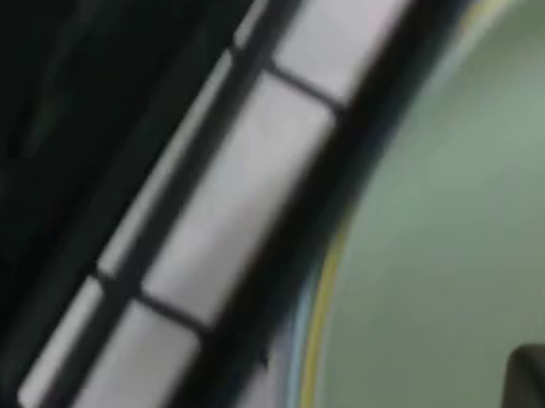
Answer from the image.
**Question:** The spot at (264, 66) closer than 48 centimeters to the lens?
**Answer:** Yes.

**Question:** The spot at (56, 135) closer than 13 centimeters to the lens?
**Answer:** No.

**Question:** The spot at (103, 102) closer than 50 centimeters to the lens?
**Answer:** Yes.

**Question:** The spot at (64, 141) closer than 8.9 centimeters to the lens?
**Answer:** No.

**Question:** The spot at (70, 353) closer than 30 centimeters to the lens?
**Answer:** Yes.

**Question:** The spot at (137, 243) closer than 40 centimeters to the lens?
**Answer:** Yes.

